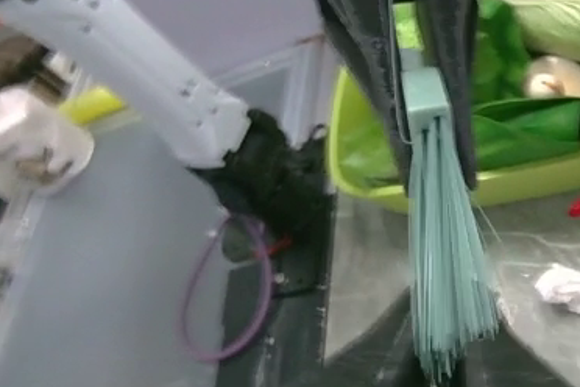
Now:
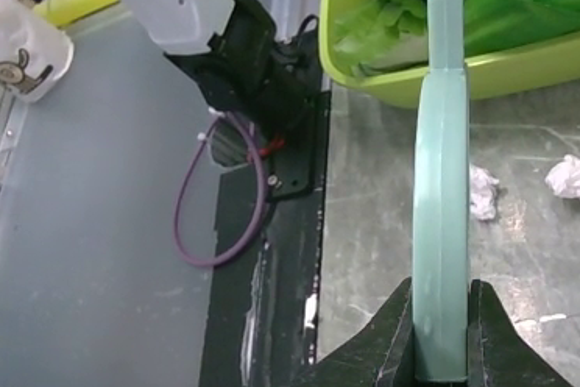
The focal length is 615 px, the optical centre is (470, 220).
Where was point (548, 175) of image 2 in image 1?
[537, 281]
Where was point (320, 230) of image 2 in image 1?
[323, 326]
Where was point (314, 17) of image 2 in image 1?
[323, 127]
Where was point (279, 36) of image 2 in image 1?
[290, 144]
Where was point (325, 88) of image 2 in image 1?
[331, 191]
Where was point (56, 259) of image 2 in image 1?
[64, 349]
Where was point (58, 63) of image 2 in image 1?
[78, 159]
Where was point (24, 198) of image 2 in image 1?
[35, 288]
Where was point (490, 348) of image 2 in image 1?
on the gripper
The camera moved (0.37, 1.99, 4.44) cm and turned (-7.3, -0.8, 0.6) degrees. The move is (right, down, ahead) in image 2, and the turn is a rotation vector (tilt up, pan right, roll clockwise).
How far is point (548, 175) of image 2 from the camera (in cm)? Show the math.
Same point in image 1: (537, 281)
Lens distortion: small
With the camera's turn undone = (537, 281) rotated by (7.3, 0.8, -0.6) degrees = (546, 202)
Parallax in y = 202 - 175 = 27 px
Pixels from centre = 202 - 220 = -18 px
Depth = (focal length * move down - pixels from centre * move ahead) / parallax = (615 * 1.99 - (-18) * 4.44) / 27 = (1223.85 - (-79.92)) / 27 = 1303.77 / 27 = 48.3 cm
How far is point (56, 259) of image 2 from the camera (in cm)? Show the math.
Same point in image 1: (64, 349)
Lens distortion: too large to triangulate
Estimated depth ~ 69.2 cm
